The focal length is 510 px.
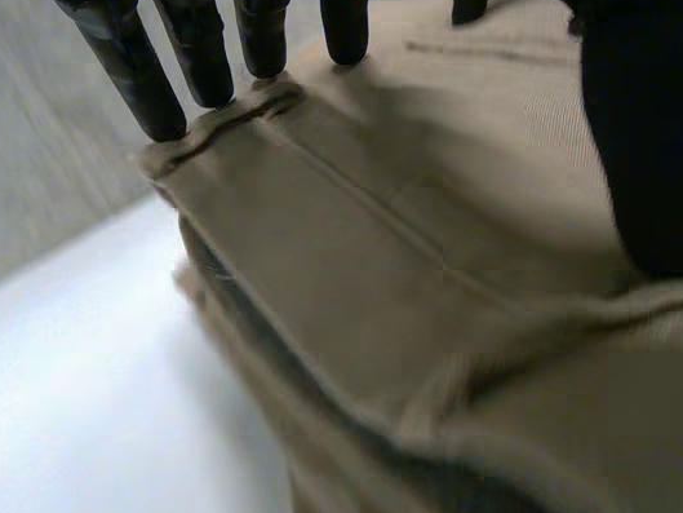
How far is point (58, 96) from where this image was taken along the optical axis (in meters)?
0.506

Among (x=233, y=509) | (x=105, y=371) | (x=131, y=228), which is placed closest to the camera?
(x=233, y=509)

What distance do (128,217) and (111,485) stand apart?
1.008 ft

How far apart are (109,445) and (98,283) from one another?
181mm

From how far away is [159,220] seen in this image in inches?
20.59

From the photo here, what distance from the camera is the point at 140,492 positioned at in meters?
0.301

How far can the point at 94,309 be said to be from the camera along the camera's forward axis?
442 millimetres

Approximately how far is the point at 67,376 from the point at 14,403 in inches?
1.53

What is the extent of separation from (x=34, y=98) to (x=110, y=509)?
39.4 centimetres

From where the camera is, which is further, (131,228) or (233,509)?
(131,228)

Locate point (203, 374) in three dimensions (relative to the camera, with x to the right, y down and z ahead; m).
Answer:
(-0.097, 0.083, 0.362)

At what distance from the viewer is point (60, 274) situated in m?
0.492

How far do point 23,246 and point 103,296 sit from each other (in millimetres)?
129

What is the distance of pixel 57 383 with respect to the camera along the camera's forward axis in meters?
0.386

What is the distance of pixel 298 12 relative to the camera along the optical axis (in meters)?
0.623

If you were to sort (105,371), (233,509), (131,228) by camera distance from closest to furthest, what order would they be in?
1. (233,509)
2. (105,371)
3. (131,228)

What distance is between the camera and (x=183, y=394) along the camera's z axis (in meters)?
0.351

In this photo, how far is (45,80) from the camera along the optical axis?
0.498m

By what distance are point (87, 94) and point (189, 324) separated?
0.281 meters

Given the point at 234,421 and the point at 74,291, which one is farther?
the point at 74,291

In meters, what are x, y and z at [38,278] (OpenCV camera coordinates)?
(-0.292, 0.021, 0.497)

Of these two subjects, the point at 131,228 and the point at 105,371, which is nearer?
the point at 105,371

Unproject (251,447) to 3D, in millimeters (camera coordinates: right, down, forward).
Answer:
(-54, 115, 307)
